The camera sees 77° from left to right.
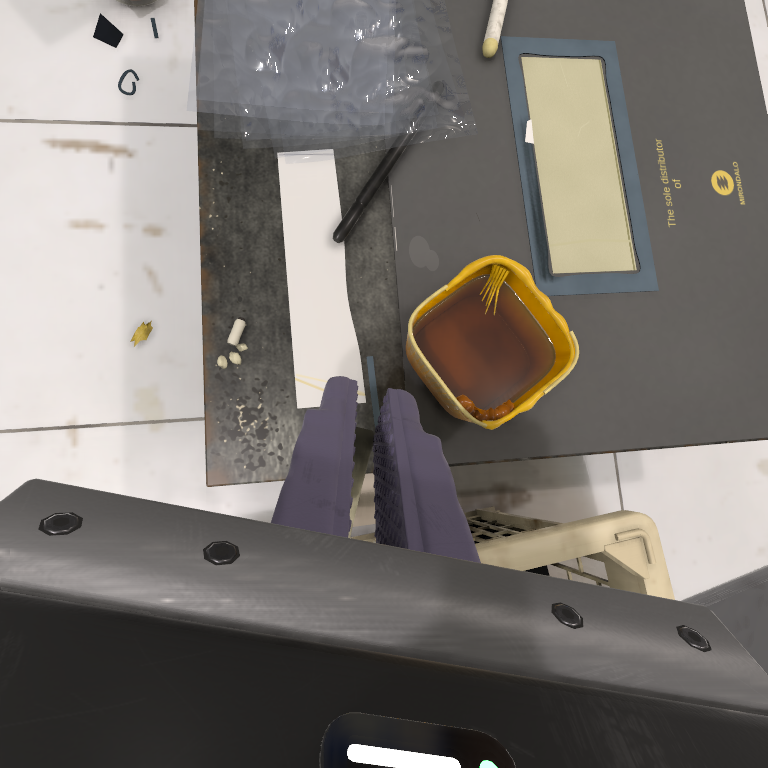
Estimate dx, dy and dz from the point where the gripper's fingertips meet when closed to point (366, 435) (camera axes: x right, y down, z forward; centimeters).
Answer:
(0.0, 0.9, -0.3)

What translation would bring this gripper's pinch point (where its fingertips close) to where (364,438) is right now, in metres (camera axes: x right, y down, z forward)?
(0.000, 0.010, -0.003)

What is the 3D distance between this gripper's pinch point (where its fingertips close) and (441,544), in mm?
94

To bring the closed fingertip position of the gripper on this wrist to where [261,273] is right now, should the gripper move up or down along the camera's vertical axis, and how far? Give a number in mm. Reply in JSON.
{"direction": "up", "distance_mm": 88}

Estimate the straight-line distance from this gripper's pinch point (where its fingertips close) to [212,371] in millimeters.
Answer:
171

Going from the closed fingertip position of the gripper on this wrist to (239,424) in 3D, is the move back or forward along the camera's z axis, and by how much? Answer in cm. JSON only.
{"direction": "forward", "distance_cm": 13.0}

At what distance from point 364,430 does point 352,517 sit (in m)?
0.033

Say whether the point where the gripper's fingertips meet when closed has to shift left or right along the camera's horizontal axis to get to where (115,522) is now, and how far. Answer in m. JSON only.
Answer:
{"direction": "left", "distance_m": 0.029}

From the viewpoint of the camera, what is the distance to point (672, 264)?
14.88 inches

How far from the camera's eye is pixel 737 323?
1.242 ft

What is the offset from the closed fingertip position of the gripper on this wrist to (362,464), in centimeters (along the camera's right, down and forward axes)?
(-0.1, 2.0, -0.3)

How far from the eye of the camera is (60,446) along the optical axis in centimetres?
42.6

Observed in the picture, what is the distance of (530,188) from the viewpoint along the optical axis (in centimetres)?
36.8

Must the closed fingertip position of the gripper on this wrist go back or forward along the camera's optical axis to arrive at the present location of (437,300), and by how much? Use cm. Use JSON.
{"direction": "forward", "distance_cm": 11.2}

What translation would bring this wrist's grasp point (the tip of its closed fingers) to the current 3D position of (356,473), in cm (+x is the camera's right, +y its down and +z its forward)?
(-0.3, 2.3, -0.4)

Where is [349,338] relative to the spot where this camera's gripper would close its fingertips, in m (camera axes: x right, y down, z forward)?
(-0.017, -0.043, 0.149)

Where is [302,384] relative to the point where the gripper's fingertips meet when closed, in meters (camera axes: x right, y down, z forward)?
(-0.048, -0.010, 0.139)

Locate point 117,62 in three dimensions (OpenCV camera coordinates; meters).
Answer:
(-0.271, -0.327, 0.485)
